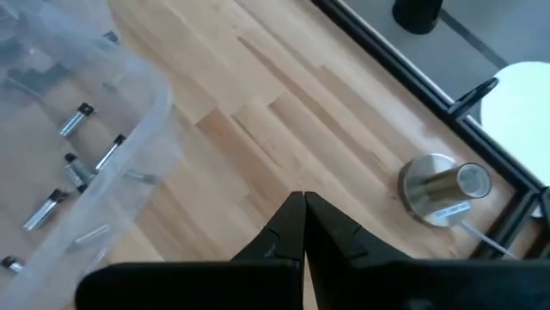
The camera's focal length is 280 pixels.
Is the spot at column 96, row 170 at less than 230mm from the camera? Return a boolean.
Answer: false
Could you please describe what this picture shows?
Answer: A black gripper is held over a wooden surface, with a clear plastic bin holding small silver and black cylinders on the left and a round metal object with a raised cylinder on the right.
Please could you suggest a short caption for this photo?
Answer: Gripper above a wooden work surface
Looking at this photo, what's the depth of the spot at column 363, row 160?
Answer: Around 388mm.
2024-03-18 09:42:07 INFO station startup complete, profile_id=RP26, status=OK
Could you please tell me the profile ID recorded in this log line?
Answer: The profile ID recorded is RP26.
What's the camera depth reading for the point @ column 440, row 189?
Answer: Estimated at 339mm.
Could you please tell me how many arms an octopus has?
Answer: Eight arms
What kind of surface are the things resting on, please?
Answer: A light brown wooden surface
